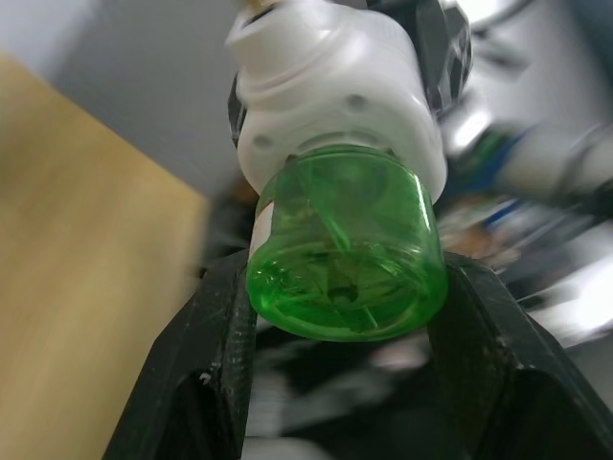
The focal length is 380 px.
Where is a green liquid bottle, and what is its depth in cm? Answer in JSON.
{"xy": [346, 267], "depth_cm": 6.8}
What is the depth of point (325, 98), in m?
0.080
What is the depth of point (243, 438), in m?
0.071
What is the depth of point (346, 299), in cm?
7.4
